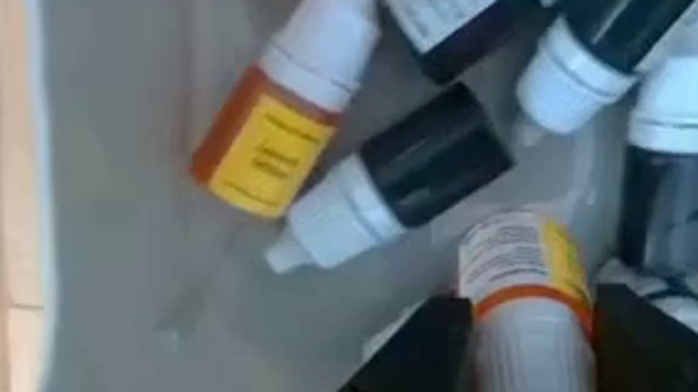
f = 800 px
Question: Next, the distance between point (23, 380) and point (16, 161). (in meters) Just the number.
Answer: 0.051

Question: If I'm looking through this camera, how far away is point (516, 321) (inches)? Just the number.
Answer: 3.9

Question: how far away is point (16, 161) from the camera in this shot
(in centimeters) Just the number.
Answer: 16.7

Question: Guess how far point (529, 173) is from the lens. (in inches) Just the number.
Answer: 6.1

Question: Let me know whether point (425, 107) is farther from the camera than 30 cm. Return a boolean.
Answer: false

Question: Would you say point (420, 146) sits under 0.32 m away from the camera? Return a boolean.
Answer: true

